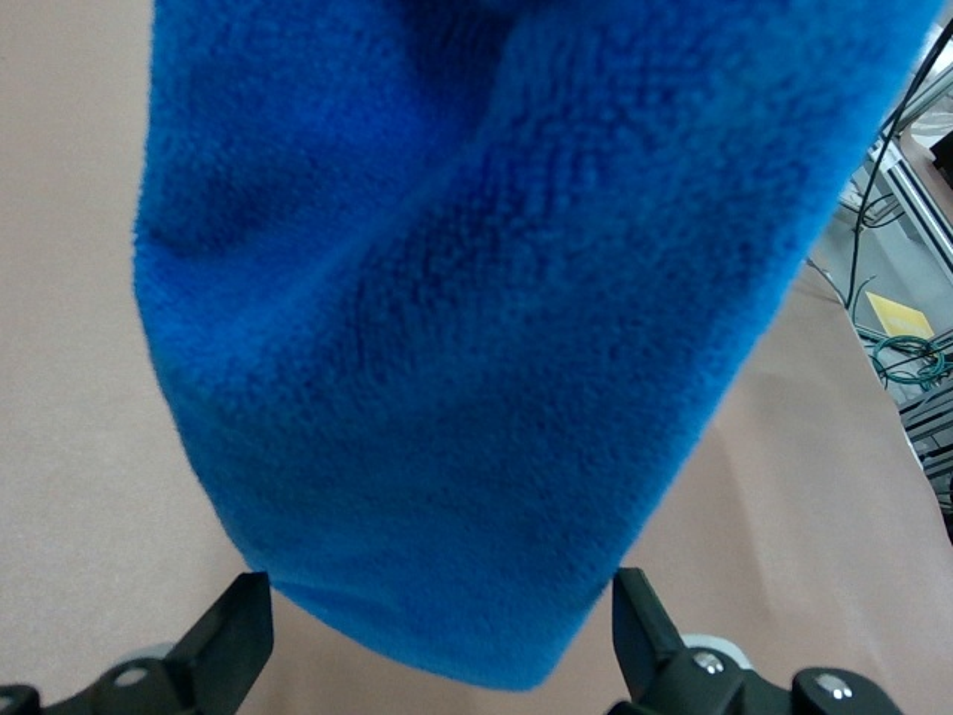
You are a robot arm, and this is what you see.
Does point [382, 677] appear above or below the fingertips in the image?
below

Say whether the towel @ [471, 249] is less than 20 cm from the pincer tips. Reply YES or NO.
YES

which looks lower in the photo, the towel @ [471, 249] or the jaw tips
the jaw tips

